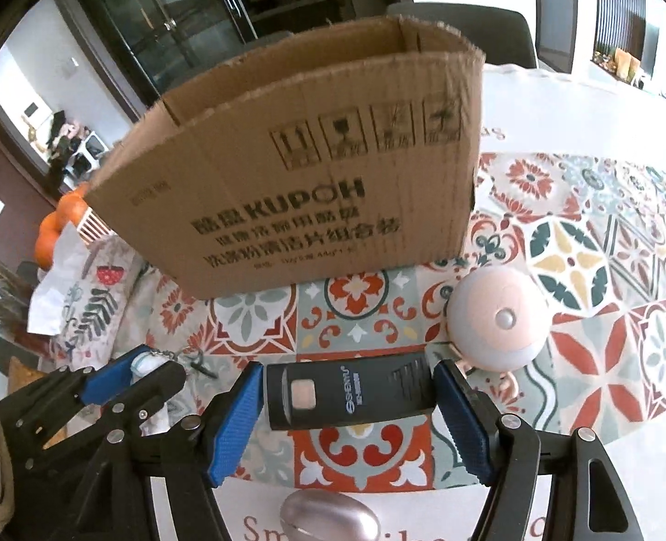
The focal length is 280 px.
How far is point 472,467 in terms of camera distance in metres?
0.062

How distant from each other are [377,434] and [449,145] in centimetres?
17.0

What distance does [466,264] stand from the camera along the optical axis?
0.657 ft

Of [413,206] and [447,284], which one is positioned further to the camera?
[447,284]

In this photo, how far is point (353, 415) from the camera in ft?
0.330

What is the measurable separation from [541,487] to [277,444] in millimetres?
189

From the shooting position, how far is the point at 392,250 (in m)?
0.186

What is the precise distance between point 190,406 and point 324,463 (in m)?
0.127

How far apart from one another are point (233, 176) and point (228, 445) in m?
0.115

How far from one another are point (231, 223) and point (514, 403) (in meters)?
0.210

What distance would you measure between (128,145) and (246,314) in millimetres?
176

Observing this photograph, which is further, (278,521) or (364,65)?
(278,521)

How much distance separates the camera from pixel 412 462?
14.3cm

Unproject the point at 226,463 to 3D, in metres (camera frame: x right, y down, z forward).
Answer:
(-0.032, 0.055, 0.065)

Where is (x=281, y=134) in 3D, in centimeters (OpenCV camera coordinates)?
(-2.2, -5.8, 10.9)

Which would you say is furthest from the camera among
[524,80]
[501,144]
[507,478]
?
[524,80]

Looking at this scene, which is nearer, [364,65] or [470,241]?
[364,65]

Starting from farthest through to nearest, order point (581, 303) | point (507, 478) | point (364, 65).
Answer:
1. point (581, 303)
2. point (364, 65)
3. point (507, 478)

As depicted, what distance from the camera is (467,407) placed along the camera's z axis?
0.245 ft

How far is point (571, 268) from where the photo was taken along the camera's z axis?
171mm

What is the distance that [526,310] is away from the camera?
140 millimetres

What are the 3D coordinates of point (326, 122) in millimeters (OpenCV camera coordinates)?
(-3, -60, 105)

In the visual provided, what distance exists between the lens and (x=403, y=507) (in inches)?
5.06
